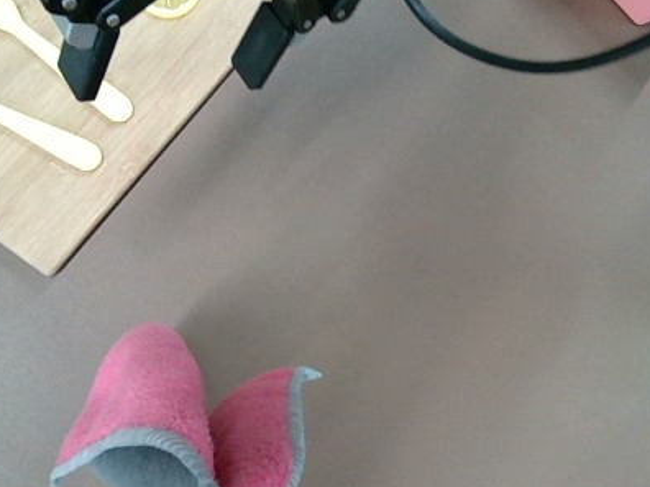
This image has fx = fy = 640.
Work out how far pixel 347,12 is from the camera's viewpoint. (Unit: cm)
34.9 centimetres.
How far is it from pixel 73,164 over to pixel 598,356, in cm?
53.5 centimetres.
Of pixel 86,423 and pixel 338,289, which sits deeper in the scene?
Pixel 338,289.
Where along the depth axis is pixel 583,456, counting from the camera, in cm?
63.0 centimetres.
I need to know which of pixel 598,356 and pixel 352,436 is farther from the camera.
Pixel 598,356.
